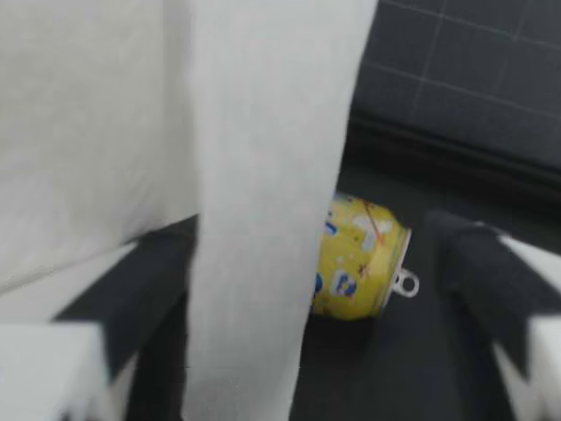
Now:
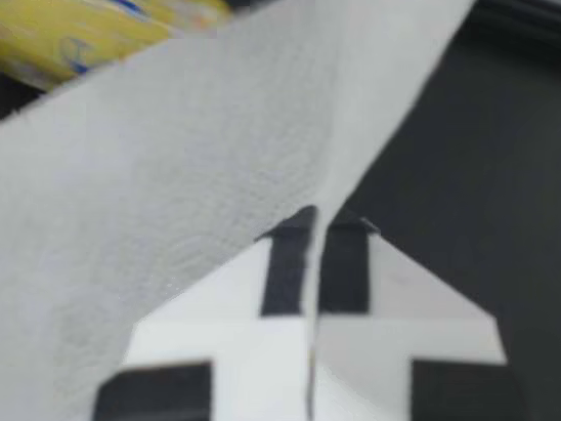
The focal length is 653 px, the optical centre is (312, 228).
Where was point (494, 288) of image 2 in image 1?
out of view
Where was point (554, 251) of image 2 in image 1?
out of view
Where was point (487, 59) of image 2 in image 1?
out of view
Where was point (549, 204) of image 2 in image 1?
out of view
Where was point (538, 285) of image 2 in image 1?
out of view
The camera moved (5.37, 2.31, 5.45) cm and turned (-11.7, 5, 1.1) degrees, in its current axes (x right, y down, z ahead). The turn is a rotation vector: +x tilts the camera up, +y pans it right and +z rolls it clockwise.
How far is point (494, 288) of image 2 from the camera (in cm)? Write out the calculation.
In image 1: out of view, so can't triangulate
Depth ≈ 29.9 cm
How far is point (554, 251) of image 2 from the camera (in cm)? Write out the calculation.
In image 1: out of view, so can't triangulate
Depth ≈ 32.1 cm
